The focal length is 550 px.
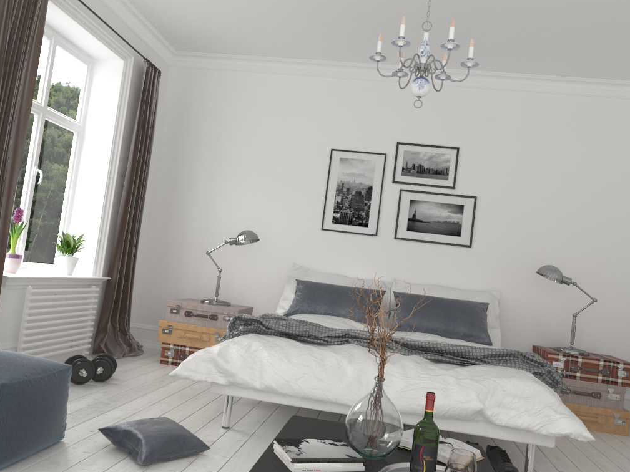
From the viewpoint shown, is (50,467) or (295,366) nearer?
(50,467)

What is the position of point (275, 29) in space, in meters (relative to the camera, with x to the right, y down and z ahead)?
(-0.35, -1.82, 4.88)

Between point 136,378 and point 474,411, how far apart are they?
2.54m

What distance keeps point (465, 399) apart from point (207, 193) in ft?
11.7

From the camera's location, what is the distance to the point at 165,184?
224 inches

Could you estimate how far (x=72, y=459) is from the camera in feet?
8.04

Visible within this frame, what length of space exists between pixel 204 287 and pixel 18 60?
272cm

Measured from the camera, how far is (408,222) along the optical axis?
529 cm

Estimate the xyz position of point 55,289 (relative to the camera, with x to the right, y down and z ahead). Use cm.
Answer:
(-191, 40, 408)

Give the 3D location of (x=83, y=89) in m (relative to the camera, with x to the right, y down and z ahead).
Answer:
(-2.05, -1.30, 4.92)

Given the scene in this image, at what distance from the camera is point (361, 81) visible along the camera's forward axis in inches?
216

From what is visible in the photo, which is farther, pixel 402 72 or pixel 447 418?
pixel 402 72

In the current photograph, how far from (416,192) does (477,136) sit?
787 millimetres

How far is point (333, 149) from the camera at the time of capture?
5443 millimetres

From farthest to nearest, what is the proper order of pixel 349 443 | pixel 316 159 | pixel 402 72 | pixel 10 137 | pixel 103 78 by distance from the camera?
pixel 316 159, pixel 103 78, pixel 10 137, pixel 402 72, pixel 349 443

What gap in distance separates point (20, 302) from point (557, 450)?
12.3 feet

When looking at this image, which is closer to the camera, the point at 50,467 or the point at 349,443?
the point at 349,443

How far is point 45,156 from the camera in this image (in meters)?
4.53

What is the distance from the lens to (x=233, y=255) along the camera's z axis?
551 cm

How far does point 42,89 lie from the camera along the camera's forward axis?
4378mm

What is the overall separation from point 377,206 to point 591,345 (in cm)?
230

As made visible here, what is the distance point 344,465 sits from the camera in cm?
182

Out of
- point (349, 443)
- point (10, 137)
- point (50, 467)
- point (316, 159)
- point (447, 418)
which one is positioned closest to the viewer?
point (349, 443)
